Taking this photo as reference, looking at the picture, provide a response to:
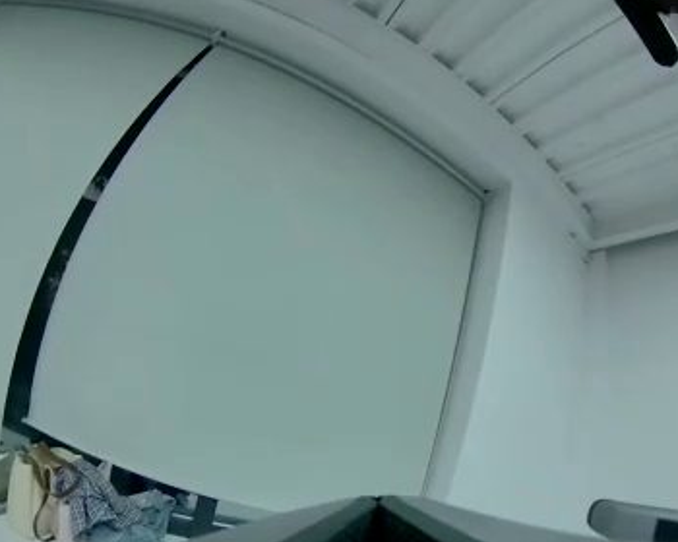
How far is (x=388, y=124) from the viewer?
5.062 ft

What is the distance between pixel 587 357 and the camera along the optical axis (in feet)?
4.773

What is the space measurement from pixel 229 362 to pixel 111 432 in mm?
516

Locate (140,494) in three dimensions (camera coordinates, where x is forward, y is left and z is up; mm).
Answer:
(750, 749, -748)

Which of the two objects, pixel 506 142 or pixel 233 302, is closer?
pixel 233 302

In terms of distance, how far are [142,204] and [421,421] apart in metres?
1.460

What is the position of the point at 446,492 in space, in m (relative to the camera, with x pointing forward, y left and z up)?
(0.932, -0.445, -0.908)

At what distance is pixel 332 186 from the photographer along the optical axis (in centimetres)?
133.1

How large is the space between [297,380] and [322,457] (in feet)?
1.066

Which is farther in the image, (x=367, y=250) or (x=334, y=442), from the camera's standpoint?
(x=367, y=250)

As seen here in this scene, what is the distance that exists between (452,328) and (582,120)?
1.415 m

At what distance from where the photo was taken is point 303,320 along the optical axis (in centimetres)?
111.9

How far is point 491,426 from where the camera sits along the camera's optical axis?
3.527ft

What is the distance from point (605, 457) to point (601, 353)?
0.663 metres

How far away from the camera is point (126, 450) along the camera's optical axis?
0.803 metres

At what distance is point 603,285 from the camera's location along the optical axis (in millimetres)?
1579

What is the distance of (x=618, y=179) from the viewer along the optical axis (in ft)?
4.702

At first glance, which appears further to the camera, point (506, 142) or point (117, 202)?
point (506, 142)

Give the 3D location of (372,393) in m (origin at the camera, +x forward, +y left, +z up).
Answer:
(1.111, -0.136, -0.499)

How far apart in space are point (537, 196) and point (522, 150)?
12.15 inches

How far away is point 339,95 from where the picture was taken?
1.481m
